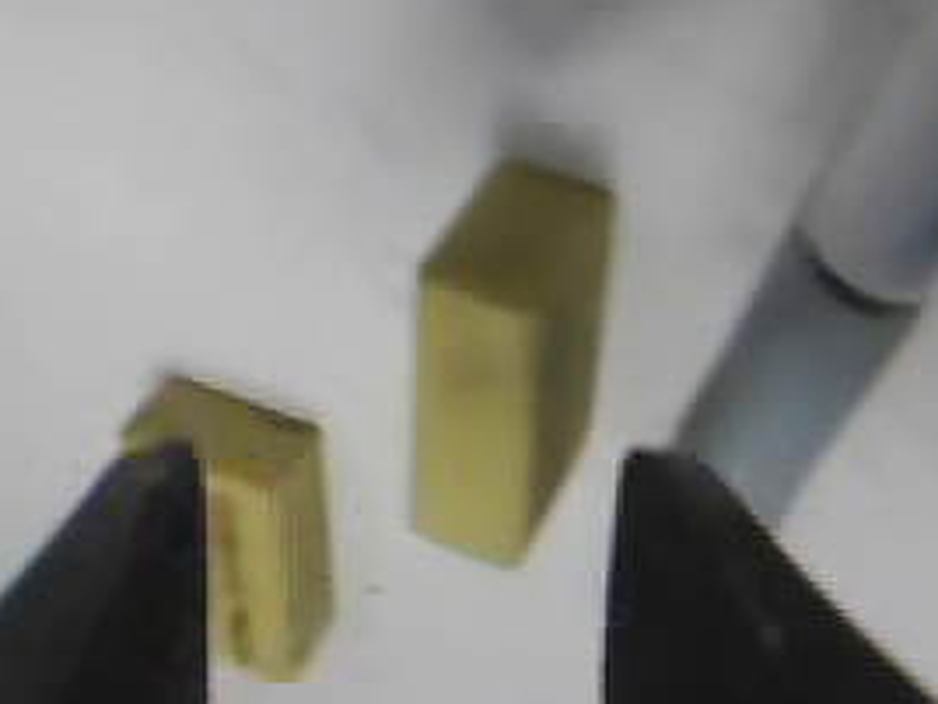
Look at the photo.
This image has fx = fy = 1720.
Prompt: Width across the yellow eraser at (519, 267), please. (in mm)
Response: A grasp on the yellow eraser at (519, 267) requires a jaw opening of about 18 millimeters.

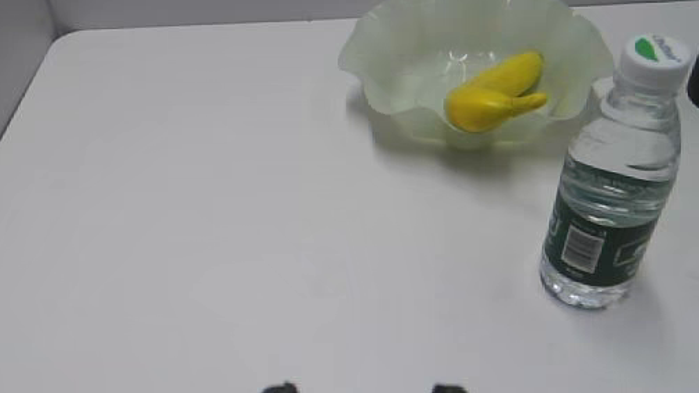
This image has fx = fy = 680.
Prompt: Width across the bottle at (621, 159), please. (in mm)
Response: A grasp on the bottle at (621, 159) requires a jaw opening of about 58 millimeters.

